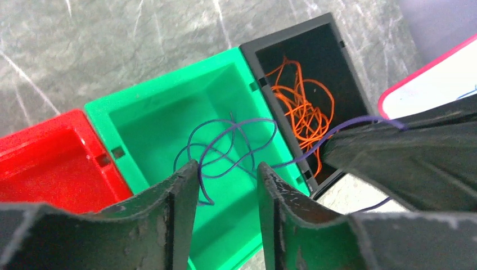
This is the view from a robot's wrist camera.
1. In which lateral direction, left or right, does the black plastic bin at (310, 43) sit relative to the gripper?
right
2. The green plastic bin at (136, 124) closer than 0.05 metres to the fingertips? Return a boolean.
false
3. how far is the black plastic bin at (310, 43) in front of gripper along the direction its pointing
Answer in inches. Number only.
6.4
